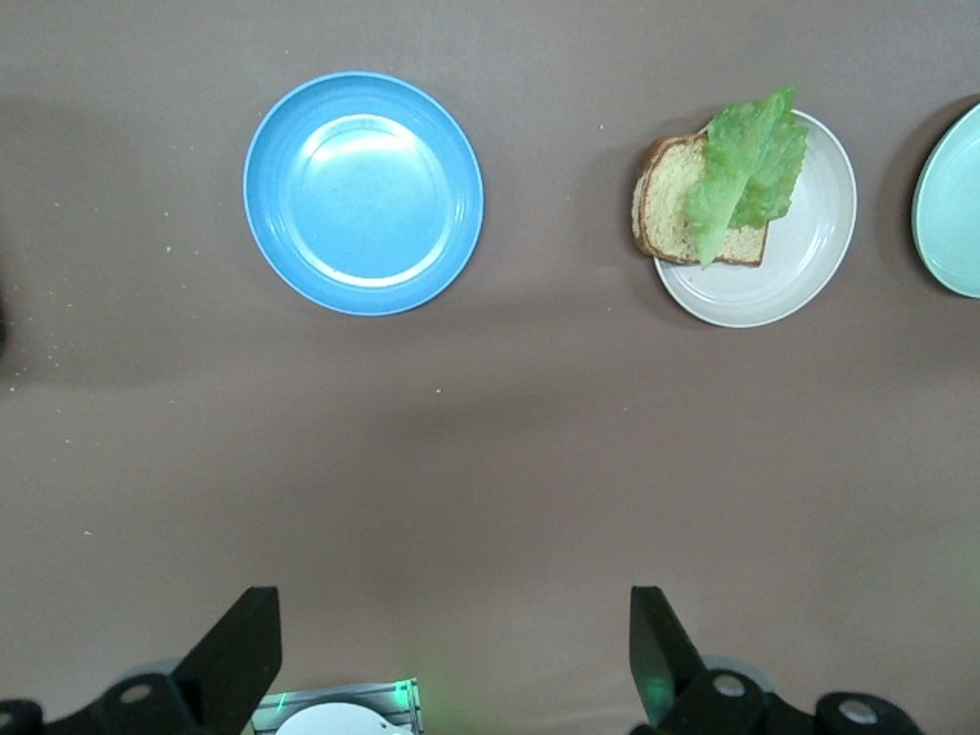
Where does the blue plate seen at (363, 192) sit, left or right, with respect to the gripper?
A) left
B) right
A
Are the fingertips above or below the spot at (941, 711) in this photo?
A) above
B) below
A
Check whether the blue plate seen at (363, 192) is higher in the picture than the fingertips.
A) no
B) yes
B
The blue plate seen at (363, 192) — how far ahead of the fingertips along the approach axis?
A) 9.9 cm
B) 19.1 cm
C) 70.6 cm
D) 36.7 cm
D
